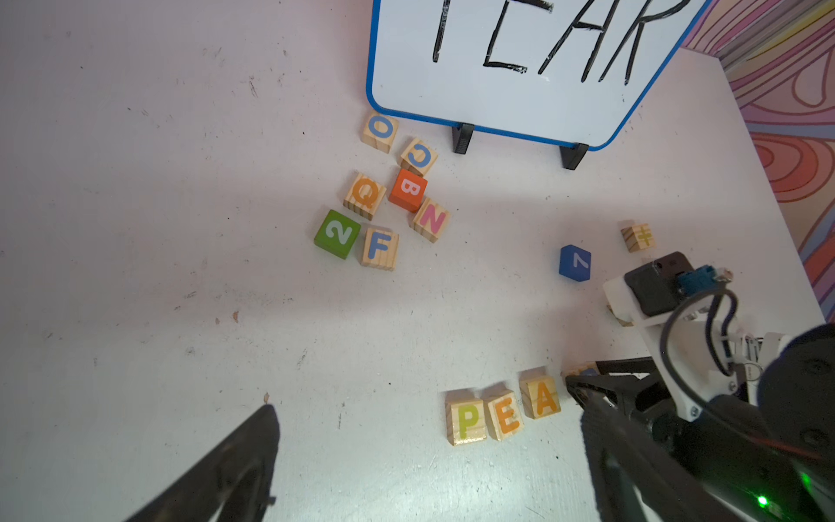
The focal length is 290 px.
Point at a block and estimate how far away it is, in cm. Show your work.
Location: (542, 396)
Endpoints: (522, 397), (556, 389)
Apparent size = sqrt((556 - 522)**2 + (397 - 389)**2) = 35 px
Actual size ~ 3.4 cm
Distance = focal length * actual size / apparent size = 290 * 3.4 / 35 = 28.2 cm
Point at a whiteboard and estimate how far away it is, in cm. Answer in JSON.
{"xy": [520, 98], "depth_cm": 30.4}
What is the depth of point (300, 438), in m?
0.218
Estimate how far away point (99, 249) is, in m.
0.212
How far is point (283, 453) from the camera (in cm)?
21.3
